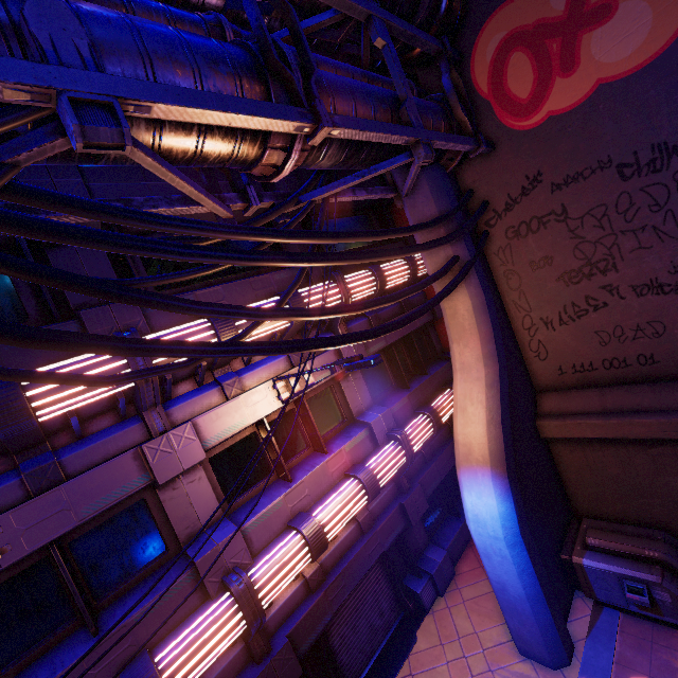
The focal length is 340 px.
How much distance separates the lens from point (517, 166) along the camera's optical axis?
7.94 meters

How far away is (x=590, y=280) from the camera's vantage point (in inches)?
303

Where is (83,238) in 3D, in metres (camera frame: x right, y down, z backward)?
(-2.13, -0.83, -2.82)

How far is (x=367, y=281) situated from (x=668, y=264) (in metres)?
6.48

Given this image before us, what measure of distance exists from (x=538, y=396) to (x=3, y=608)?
11.4 meters

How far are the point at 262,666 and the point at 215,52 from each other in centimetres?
957

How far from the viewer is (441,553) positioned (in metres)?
10.1

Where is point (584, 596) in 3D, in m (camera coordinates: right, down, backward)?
(5.89, 6.20, -8.15)

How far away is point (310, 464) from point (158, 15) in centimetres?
821

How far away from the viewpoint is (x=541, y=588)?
6.89 m

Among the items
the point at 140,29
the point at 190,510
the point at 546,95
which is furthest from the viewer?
the point at 546,95

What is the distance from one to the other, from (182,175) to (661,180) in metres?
8.42

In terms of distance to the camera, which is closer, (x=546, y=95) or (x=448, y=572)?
(x=546, y=95)

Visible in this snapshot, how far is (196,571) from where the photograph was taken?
5.99 metres

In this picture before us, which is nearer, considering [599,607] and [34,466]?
[34,466]

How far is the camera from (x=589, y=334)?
317 inches

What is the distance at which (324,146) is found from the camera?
5.15m

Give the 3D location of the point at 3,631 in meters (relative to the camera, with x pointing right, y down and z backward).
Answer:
(-4.85, 4.24, -4.91)

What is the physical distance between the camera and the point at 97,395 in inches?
209

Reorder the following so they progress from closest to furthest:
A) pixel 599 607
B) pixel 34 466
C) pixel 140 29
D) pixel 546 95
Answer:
pixel 140 29, pixel 34 466, pixel 546 95, pixel 599 607

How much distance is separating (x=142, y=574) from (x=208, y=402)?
3102 millimetres

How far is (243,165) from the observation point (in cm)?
468

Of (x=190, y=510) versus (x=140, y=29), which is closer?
(x=140, y=29)
